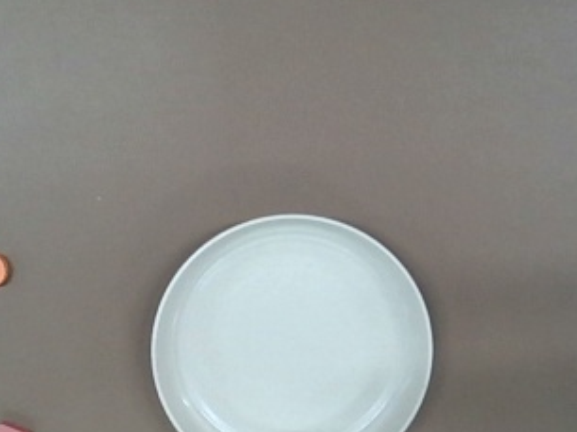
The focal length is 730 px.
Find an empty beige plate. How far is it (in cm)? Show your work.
Location: (293, 349)
Edge pixels: (151, 351), (432, 351)
Size in the image = 432 − 151 = 281 px
Actual size ≈ 19.9 cm
Distance = focal length × actual size ÷ size in the image = 730 × 19.9 ÷ 281 = 51.7 cm
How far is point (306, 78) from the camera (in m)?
0.509
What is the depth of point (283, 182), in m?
0.520
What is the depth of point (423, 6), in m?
0.502
